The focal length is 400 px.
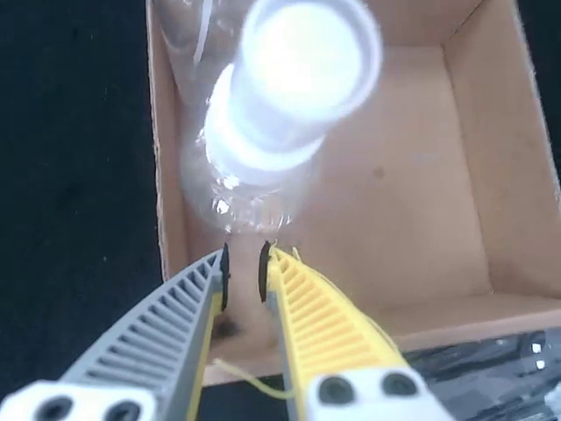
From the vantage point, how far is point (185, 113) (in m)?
0.208

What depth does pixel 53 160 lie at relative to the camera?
197 mm

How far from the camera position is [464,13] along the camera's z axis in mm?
201

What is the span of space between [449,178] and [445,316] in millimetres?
85

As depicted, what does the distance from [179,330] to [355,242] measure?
12.8 centimetres

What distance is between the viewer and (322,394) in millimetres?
76

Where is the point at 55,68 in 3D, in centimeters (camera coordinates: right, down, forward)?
(-11.1, -7.1, 20.7)

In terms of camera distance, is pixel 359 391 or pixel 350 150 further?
pixel 350 150

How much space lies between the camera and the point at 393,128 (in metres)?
0.218

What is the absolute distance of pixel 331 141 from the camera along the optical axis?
0.215 metres

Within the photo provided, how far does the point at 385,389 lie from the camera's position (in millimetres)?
77

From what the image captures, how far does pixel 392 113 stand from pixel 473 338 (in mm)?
126

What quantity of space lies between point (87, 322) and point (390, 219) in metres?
0.156

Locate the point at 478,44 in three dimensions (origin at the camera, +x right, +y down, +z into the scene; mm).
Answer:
(104, -81, 201)

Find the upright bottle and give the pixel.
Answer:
(237, 197)

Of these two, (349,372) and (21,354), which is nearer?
(349,372)

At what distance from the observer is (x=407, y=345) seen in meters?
0.138

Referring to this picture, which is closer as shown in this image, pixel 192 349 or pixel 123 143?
pixel 192 349
